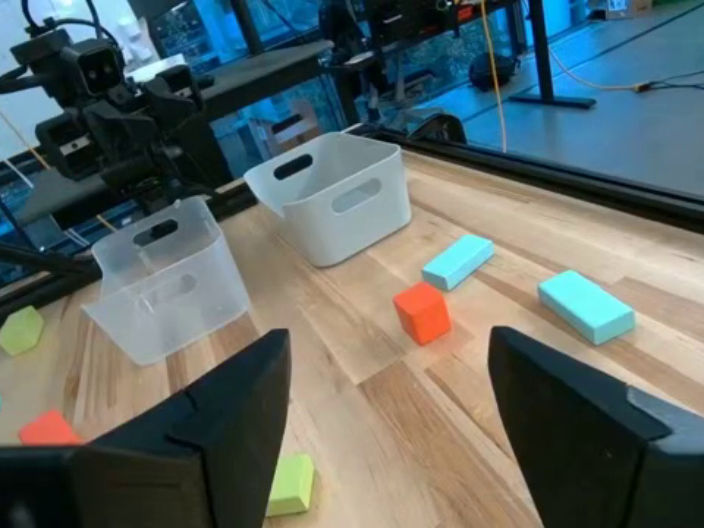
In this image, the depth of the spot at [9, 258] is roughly 25.2 in.
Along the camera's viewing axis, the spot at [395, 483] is 10.4 in out.
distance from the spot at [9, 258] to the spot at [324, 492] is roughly 23.5 in
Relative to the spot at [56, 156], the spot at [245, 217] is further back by 8.8 in.
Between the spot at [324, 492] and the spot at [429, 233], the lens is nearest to the spot at [324, 492].
